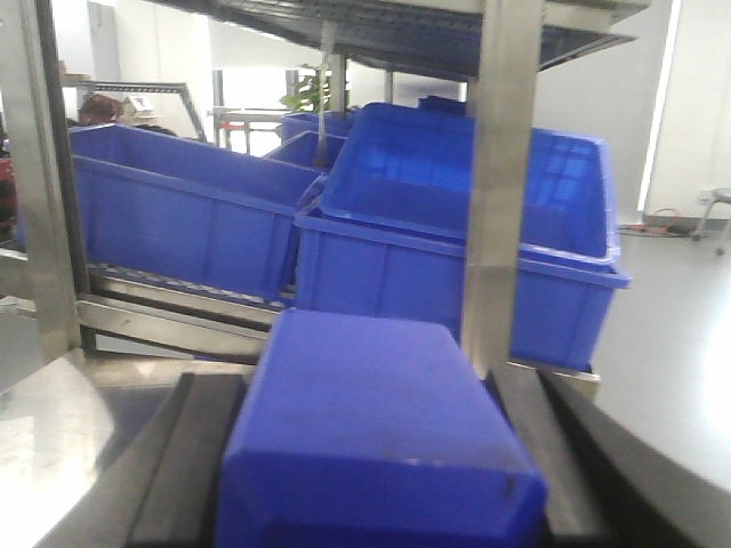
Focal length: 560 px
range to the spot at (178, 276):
89.9 cm
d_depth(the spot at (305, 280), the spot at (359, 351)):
71.0 cm
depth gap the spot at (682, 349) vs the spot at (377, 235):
173.5 cm
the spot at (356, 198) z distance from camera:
99.0 cm
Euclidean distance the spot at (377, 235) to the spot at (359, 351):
66.1 cm
